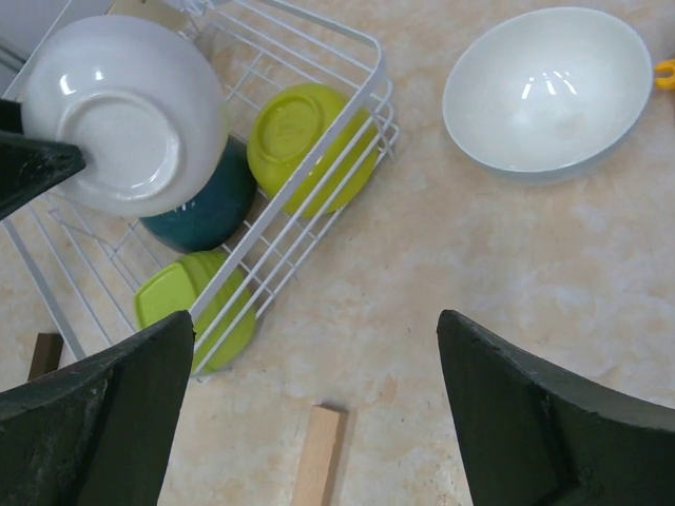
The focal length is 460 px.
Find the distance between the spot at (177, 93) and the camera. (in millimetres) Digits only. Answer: 228
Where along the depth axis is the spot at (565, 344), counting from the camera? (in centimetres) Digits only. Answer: 30.0
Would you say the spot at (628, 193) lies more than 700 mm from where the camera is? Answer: no
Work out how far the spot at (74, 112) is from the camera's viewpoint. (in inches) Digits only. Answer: 8.3
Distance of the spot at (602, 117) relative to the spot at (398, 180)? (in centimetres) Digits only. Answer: 15.2
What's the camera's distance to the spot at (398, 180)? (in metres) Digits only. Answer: 0.387
